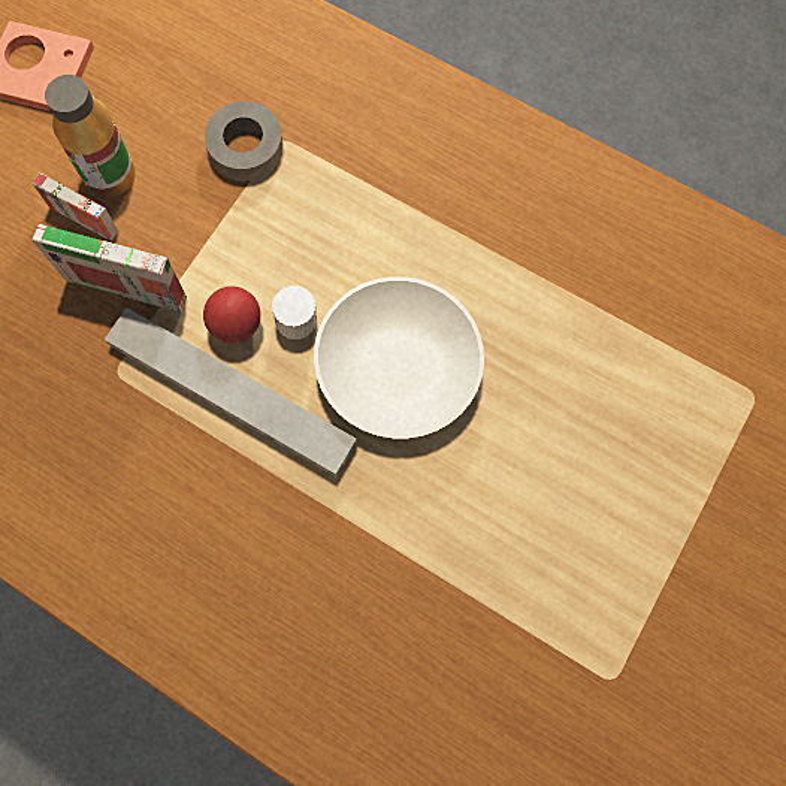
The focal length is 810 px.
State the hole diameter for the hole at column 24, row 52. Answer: Approx. 34 mm.
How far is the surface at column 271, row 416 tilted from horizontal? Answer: Approx. 0 degrees.
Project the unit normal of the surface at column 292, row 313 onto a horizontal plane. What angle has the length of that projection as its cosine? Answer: Approx. 90 degrees.
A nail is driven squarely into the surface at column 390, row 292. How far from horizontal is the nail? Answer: Approx. 42 degrees.
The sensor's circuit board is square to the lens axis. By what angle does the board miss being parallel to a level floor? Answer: Approx. 16 degrees.
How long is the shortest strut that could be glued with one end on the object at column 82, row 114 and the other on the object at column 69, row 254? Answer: Approx. 63 mm.
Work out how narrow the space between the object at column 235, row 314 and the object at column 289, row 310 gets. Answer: Approx. 9 mm.
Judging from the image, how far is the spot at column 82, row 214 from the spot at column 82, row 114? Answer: Approx. 82 mm.
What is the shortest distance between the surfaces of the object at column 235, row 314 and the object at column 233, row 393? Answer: Approx. 12 mm.
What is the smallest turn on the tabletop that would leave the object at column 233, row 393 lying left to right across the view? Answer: Approx. 29 degrees.
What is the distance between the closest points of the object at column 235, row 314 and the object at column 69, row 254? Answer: Approx. 22 mm.
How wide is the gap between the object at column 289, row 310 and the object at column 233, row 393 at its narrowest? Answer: Approx. 44 mm.
